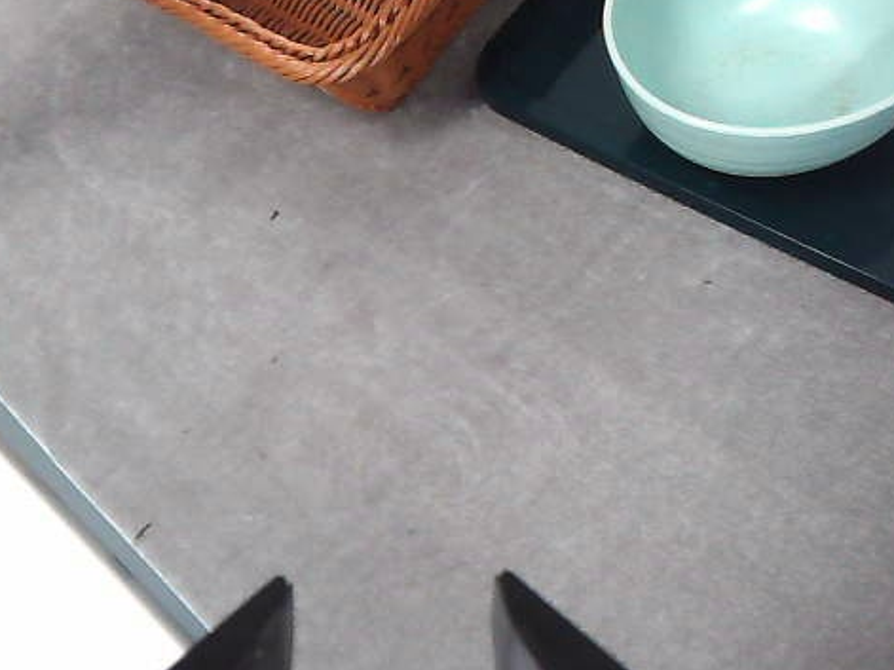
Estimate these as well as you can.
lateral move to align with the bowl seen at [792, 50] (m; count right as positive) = 0.160
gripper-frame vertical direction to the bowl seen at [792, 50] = up
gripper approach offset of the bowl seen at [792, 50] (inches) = 10.4
